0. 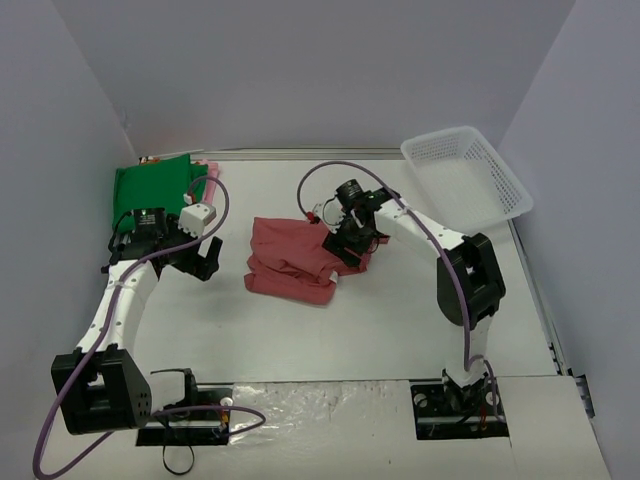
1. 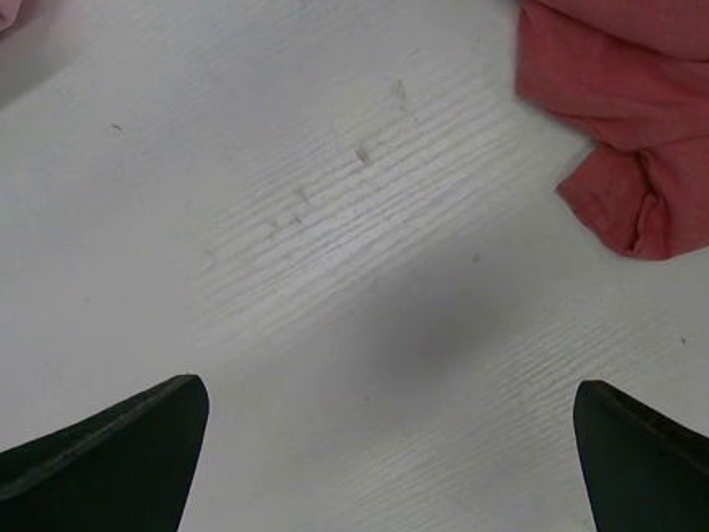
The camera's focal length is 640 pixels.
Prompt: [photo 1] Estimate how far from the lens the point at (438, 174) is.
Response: 262 millimeters

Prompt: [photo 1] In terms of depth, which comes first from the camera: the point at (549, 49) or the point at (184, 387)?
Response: The point at (184, 387)

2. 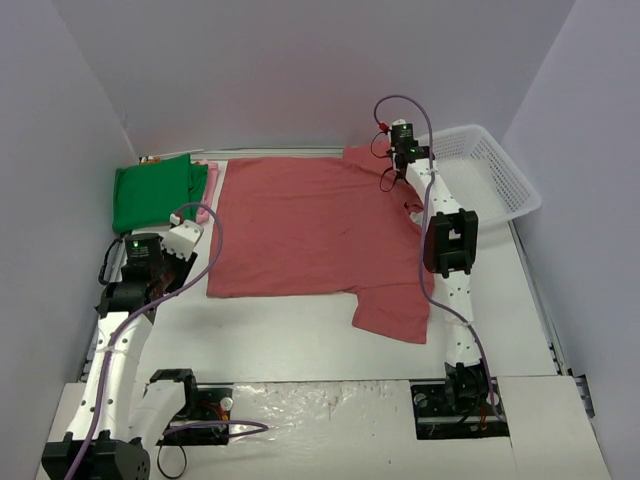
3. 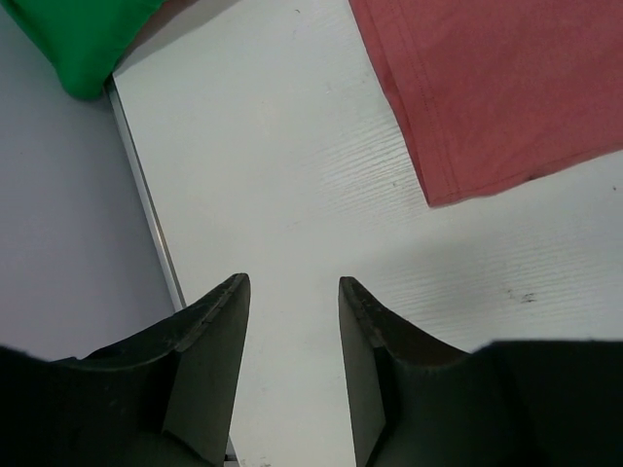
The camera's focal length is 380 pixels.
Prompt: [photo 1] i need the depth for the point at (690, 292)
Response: 251 millimeters

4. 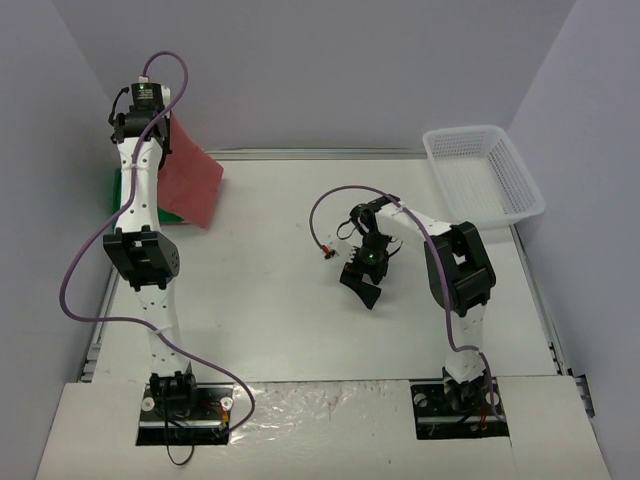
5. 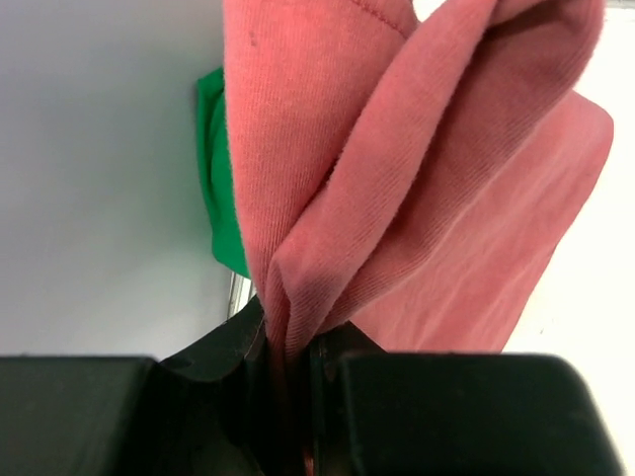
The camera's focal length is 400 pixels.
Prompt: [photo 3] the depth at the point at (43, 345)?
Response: 304 millimeters

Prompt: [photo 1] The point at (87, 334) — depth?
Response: 285 millimeters

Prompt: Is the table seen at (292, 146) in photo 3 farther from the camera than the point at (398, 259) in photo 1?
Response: Yes

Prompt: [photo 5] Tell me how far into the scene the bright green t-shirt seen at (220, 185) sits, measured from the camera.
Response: 387 millimeters

